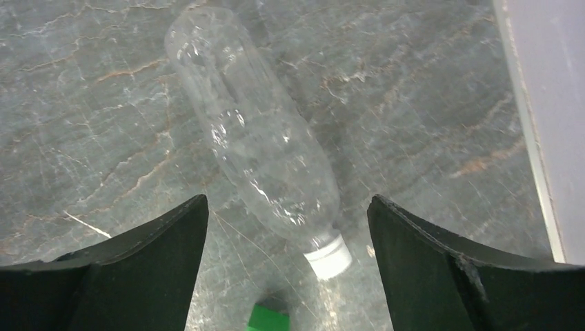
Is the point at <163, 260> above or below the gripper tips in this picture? below
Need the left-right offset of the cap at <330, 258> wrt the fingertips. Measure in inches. 1.1 right
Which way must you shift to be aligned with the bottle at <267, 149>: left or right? left
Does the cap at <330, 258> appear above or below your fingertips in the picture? below
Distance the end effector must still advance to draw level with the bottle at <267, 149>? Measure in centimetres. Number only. 6.0
